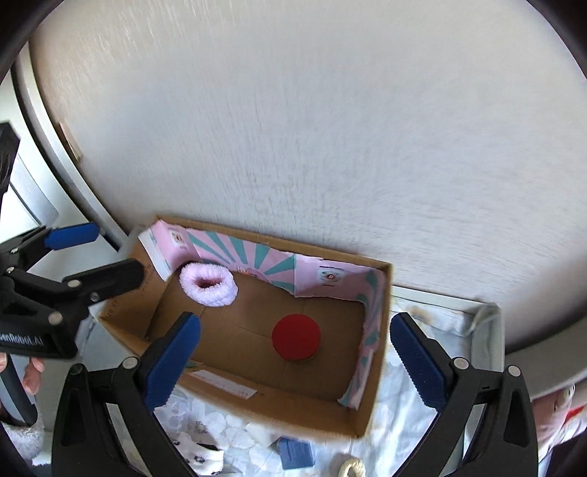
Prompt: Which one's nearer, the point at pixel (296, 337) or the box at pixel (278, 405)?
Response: The box

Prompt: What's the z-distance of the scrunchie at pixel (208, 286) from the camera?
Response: Around 269 mm

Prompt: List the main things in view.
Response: Cardboard box, fluffy ring, round disc, small blue block, patterned cloth, black gripper

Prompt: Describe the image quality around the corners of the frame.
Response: The corners are cut off by dark, rounded vignetting.

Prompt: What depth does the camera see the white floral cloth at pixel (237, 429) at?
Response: Around 191 mm

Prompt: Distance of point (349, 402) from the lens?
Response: Around 177 mm

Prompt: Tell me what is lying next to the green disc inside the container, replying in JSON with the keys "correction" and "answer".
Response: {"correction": "the disc is red, not green", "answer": "a fluffy pale pink ring"}

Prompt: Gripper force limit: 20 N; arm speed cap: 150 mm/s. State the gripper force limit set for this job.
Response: 20 N

